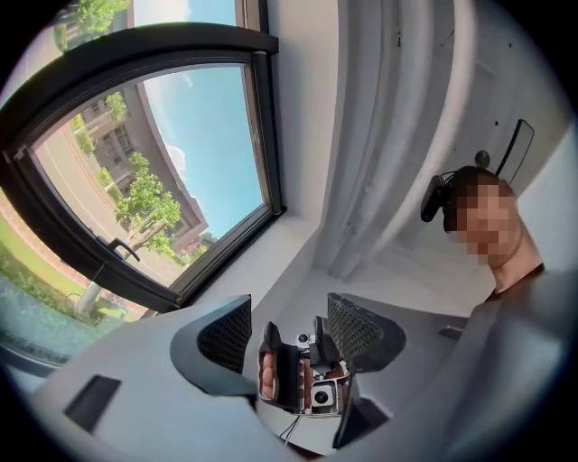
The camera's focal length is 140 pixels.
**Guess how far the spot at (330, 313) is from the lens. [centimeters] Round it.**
Around 11 cm.

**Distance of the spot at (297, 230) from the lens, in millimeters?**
Close to 778 mm.

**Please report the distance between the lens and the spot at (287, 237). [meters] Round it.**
Maybe 0.75 m.

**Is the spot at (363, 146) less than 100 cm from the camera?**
Yes.

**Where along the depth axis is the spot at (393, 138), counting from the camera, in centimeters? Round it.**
Its depth is about 41 cm.

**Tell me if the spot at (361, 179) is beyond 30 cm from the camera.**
Yes.

